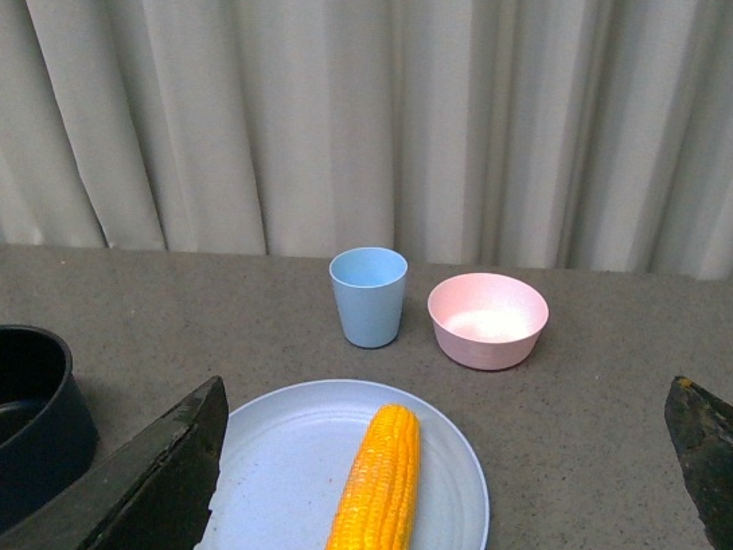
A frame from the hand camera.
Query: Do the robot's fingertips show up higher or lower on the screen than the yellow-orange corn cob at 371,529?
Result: higher
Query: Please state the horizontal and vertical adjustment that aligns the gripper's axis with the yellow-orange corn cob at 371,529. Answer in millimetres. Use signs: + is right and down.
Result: -20, 224
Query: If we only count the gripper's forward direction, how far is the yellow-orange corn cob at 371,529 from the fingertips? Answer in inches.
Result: 4.8
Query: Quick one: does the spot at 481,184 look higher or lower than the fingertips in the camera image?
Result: higher
